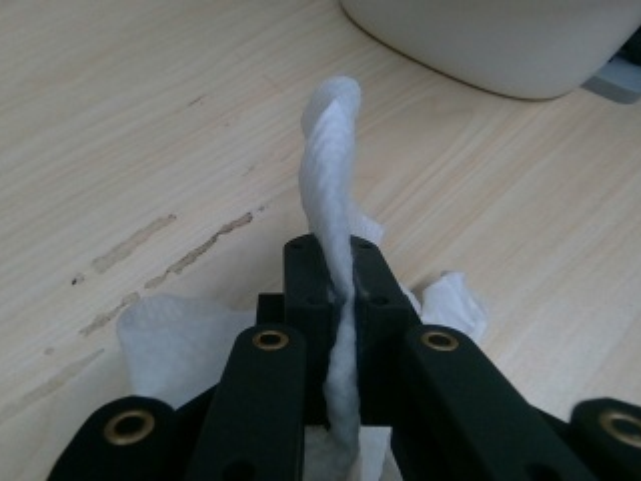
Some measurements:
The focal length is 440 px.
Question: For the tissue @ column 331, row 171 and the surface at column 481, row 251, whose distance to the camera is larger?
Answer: The more distant is the surface at column 481, row 251.

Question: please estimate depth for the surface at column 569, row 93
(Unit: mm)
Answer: 281 millimetres.

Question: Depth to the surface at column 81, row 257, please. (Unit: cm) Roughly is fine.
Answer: The surface at column 81, row 257 sits about 19 centimetres away.

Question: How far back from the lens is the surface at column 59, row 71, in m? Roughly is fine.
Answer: Approximately 0.25 metres.

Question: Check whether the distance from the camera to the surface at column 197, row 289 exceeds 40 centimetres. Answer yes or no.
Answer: No

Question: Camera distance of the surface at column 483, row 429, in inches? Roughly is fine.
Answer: Approximately 2 inches.

